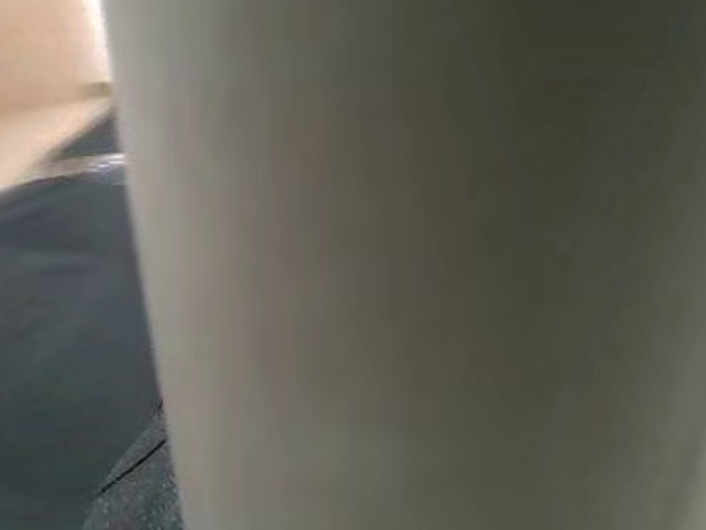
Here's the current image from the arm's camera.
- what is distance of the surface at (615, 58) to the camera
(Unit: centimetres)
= 3.8
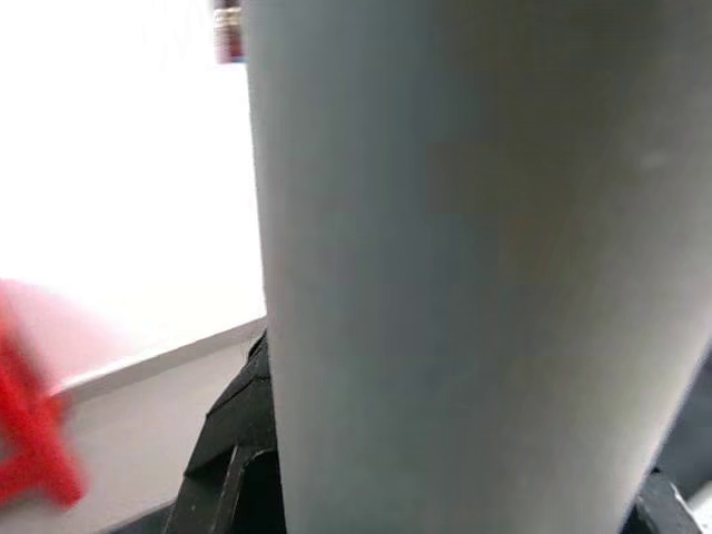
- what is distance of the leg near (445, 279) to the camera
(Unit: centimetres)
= 4.1
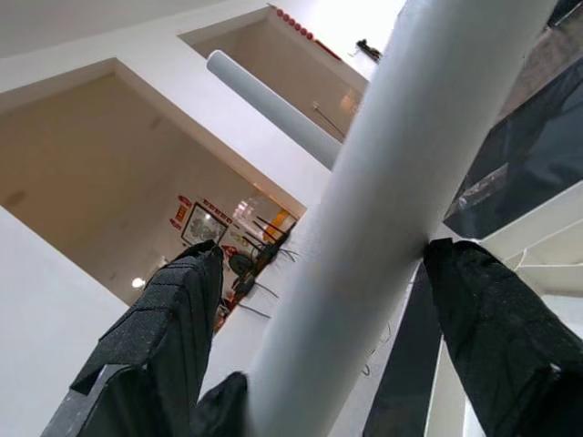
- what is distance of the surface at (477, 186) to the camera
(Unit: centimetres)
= 62.6
